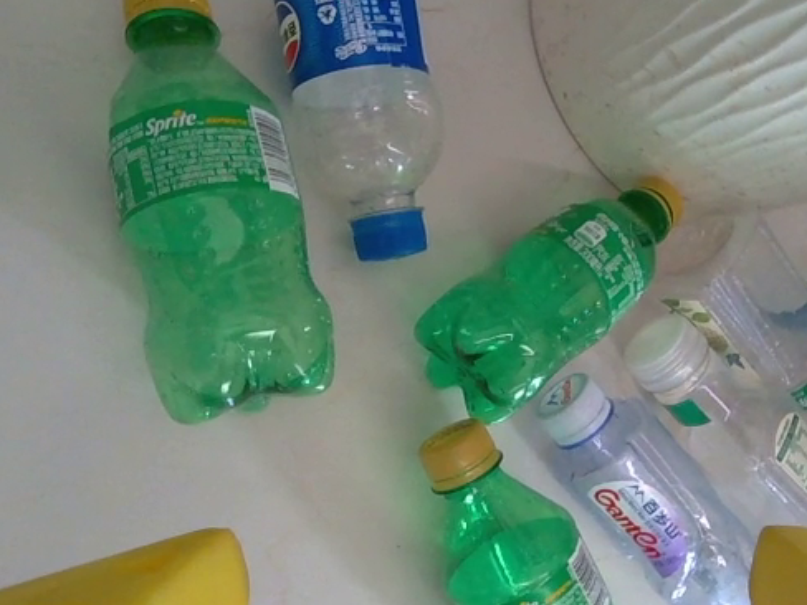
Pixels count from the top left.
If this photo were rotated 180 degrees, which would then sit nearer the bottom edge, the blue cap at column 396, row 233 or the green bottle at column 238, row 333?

the blue cap

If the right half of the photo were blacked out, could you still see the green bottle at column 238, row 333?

yes

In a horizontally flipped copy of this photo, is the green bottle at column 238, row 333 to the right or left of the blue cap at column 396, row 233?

right

